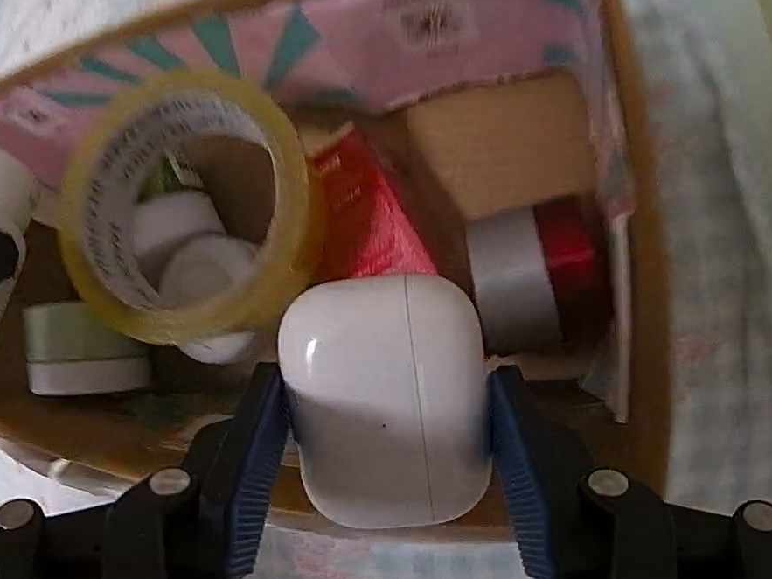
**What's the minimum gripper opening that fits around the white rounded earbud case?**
4.1 cm or so.

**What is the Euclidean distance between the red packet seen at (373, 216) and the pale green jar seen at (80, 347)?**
Around 15.7 cm, point to point.

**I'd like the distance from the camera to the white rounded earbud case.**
I'd say 10.7 cm.

